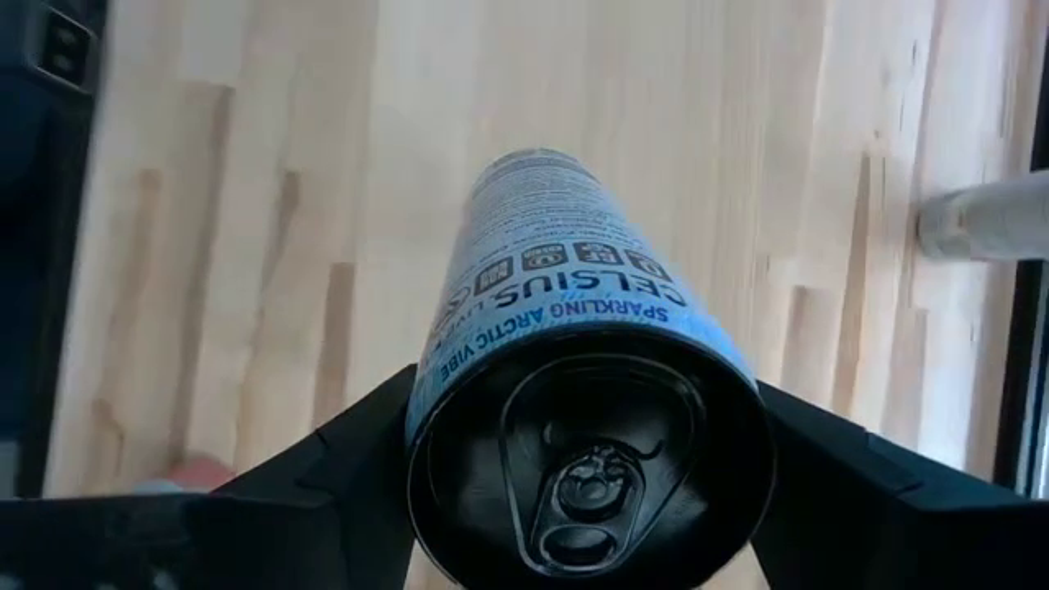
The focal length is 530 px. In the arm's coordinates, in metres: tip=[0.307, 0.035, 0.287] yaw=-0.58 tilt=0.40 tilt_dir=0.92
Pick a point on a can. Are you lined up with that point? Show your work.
Can: pixel (592, 458)
Going straight down, the gripper lands at: (587, 384)
Offset right in the picture ≈ -0.003 m
Offset up in the picture ≈ -0.006 m
Picture right, in the arm's axes = (cos(yaw), sin(yaw)) = (cos(-0.58), sin(-0.58)) = (0.836, -0.548)
Picture up, in the arm's axes = (-sin(yaw), cos(yaw)) = (0.548, 0.836)
Move = offset right × picture right + offset up × picture up = -0.003 × (0.836, -0.548) + (-0.006) × (0.548, 0.836) = (-0.006, -0.003) m
Goal = tip + move = (0.307, 0.035) + (-0.006, -0.003) = (0.301, 0.032) m
Distance to move = √((-0.006)² + (-0.003)²) = 0.007 m
Lined up (within 0.02 m)? 0.007 < 0.02, so yes
